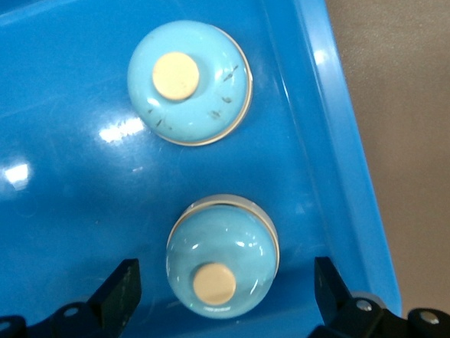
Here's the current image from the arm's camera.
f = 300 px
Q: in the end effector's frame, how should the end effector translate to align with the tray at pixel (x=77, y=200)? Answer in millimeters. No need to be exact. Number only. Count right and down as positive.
(-92, -30)
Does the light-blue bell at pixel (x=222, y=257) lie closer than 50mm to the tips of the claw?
yes
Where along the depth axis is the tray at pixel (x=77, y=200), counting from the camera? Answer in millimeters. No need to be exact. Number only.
180
